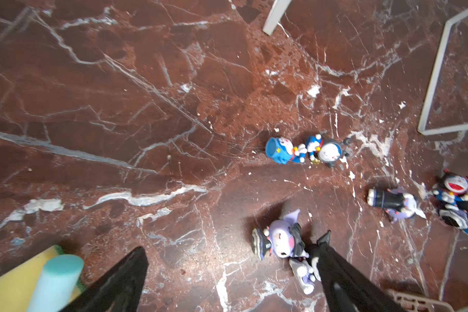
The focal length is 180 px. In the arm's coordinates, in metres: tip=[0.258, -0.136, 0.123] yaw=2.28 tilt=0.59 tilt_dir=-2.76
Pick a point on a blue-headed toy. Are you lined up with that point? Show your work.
Blue-headed toy: at (279, 150)
Where the gripper would land: (209, 211)
Error right in the image ≈ 0.075 m
Error up in the image ≈ 0.066 m
Image right, in the arm's axes = (cos(yaw), sin(yaw)) = (cos(2.28), sin(2.28)) = (-0.651, 0.759)
Image up, in the arm's axes = (-sin(yaw), cos(yaw)) = (-0.759, -0.651)
Move = error right · image right + error up · image up = 0.075 · (-0.651, 0.759) + 0.066 · (-0.759, -0.651) = (-0.099, 0.014) m
New position = tip + move = (0.258, -0.136) + (-0.099, 0.014) = (0.159, -0.122) m
Distance to move = √((-0.099)² + 0.014²) = 0.100 m
Lined up (within 0.02 m)? 0.100 ≥ 0.02, so no
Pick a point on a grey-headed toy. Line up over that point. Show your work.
Grey-headed toy: at (328, 153)
Where the gripper would land: (209, 211)
Error right in the image ≈ 0.143 m
Error up in the image ≈ 0.066 m
Image right, in the arm's axes = (cos(yaw), sin(yaw)) = (cos(2.28), sin(2.28)) = (-0.651, 0.759)
Image up, in the arm's axes = (-sin(yaw), cos(yaw)) = (-0.759, -0.651)
Move = error right · image right + error up · image up = 0.143 · (-0.651, 0.759) + 0.066 · (-0.759, -0.651) = (-0.143, 0.066) m
New position = tip + move = (0.258, -0.136) + (-0.143, 0.066) = (0.115, -0.070) m
Distance to move = √((-0.143)² + 0.066²) = 0.157 m
Lined up already (within 0.02 m)? 0.157 ≥ 0.02, so no
